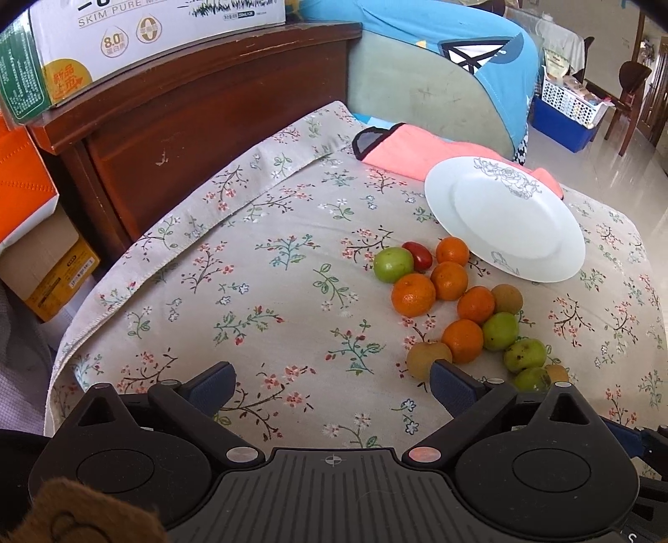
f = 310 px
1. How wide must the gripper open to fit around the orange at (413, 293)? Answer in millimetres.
Somewhere near 34mm.
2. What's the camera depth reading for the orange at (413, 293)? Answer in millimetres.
I'd say 222mm.
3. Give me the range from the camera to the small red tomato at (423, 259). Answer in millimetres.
Maybe 256mm.
